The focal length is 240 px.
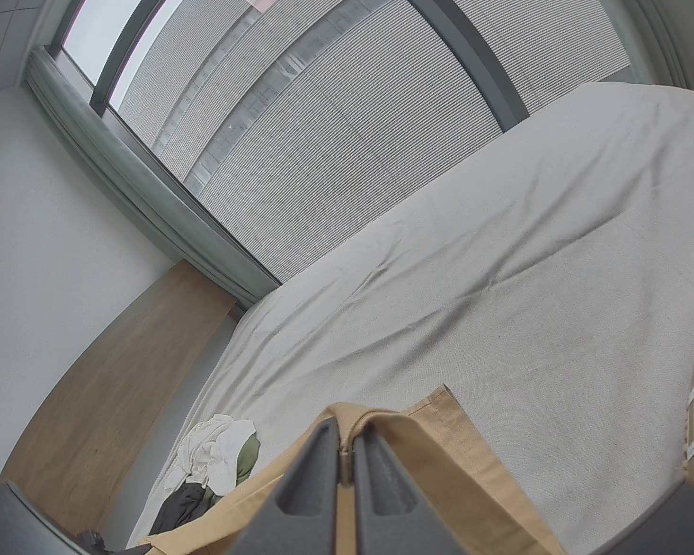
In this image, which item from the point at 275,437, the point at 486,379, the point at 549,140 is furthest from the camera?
the point at 549,140

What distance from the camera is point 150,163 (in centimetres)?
102.9

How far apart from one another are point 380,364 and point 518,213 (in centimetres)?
35.4

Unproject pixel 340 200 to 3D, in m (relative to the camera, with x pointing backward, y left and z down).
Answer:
(-1.101, 0.031, -0.353)

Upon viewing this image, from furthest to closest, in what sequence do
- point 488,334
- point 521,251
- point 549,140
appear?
1. point 549,140
2. point 521,251
3. point 488,334

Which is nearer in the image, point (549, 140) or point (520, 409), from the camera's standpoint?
point (520, 409)

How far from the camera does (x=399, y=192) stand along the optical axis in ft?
3.431

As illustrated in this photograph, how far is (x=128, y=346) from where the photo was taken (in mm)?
767

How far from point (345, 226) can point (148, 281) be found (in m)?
1.047

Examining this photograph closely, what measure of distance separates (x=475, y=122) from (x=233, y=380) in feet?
4.412

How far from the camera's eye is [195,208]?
1.136 meters

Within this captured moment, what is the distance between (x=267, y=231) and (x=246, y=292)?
35.9 centimetres

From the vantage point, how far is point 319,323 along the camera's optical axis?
0.597m

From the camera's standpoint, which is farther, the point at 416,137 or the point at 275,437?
the point at 416,137

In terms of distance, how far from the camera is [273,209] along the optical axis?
3.814 ft

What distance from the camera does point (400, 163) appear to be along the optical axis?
98.8 cm

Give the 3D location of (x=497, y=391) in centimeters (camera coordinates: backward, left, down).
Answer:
(-20.8, -15.3, 11.3)

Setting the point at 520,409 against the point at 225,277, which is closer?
the point at 520,409

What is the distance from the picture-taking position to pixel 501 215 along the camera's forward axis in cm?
41.1

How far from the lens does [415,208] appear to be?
0.750 meters

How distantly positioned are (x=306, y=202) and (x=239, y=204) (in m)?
0.360

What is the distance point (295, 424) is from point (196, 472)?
312 mm

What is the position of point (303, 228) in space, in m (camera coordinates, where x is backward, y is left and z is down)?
(-1.190, 0.216, -0.245)
